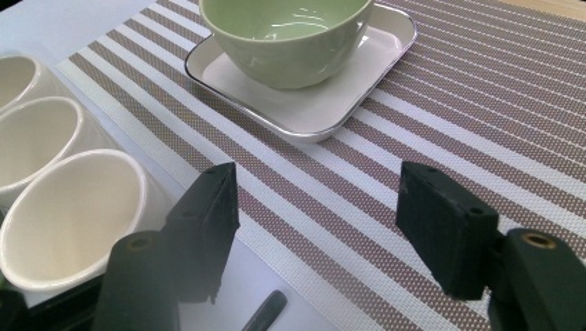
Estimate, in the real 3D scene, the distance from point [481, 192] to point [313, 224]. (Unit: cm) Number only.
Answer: 10.1
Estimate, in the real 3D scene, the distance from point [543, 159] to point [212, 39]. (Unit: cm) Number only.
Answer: 26.1
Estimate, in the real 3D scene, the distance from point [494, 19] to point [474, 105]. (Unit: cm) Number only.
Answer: 10.3
